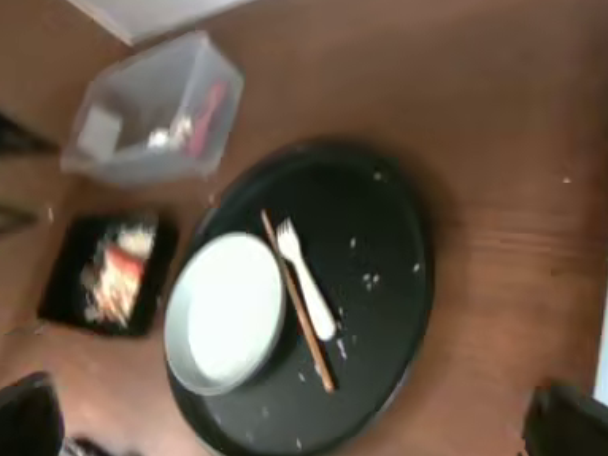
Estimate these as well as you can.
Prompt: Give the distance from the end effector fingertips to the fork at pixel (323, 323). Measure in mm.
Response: 442 mm

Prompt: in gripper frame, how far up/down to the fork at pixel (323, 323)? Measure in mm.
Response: 251 mm down

